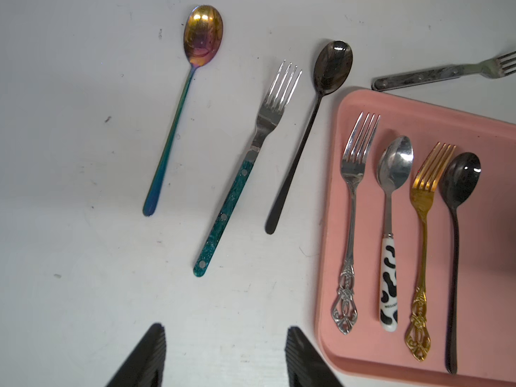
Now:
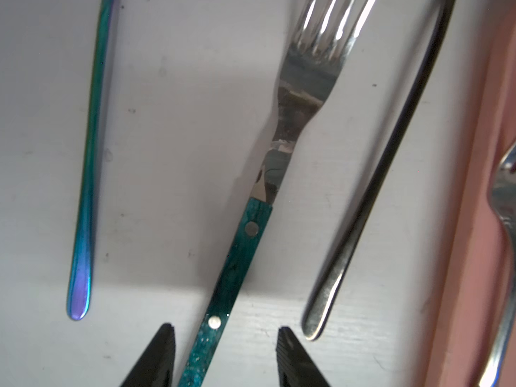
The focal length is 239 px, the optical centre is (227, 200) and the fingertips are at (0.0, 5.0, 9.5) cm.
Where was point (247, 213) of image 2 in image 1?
[242, 165]
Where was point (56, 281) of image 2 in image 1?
[138, 195]
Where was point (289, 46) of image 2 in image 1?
[261, 104]
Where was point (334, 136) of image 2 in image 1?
[279, 141]
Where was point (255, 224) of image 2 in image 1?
[245, 170]
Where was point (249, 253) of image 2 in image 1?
[242, 184]
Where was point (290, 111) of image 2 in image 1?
[262, 127]
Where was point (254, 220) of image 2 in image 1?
[245, 168]
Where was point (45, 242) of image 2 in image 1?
[137, 173]
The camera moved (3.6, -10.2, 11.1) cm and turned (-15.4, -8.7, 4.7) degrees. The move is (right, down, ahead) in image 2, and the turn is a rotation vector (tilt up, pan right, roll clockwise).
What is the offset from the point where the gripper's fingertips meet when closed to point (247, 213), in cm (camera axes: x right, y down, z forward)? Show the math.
Match in image 1: (242, 165)
Lens distortion: small
Without the rotation = (242, 165) rotated by (15.4, 8.7, -4.7) degrees = (276, 90)
Disparity in y = 90 − 213 = -123 px
Pixels from centre = 90 − 200 = -110 px
Depth = (focal length × move down − pixels from centre × move ahead) ÷ disparity = (239 × (-10.2) − (-110) × 11.1) ÷ (-123) = (-2437.8 − (-1221)) ÷ (-123) = -1216.8 ÷ (-123) = 9.9 cm
Right of the camera = (x − centre x) × depth ÷ focal length = (247 − 227) × 9.9 ÷ 239 = 0.8 cm
Down from the camera = (y − centre y) × depth ÷ focal length = (213 − 200) × 9.9 ÷ 239 = 0.5 cm
From the fingertips = (right, down, depth) − fingertips = (0.8, 0.5, 9.9) − (0.0, 5.0, 9.5) = (0.8, -4.5, 0.4) cm
Between the fingers? no
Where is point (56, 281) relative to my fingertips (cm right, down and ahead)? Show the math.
Match in image 1: (138, 195)
Lens distortion: small
Without the rotation = (138, 195) rotated by (15.4, 8.7, -4.7) degrees = (172, 136)
Disparity in y = 136 − 281 = -145 px
Pixels from centre = 136 − 200 = -64 px
Depth = (focal length × move down − pixels from centre × move ahead) ÷ disparity = (239 × (-10.2) − (-64) × 11.1) ÷ (-145) = (-2437.8 − (-710.4)) ÷ (-145) = -1727.4 ÷ (-145) = 11.9 cm
Right of the camera ≈ -8.5 cm
Down from the camera ≈ 3.8 cm
From the fingertips = (right, down, depth) − fingertips = (-8.5, 3.8, 11.9) − (0.0, 5.0, 9.5) = (-8.5, -1.2, 2.4) cm
Between the fingers? no
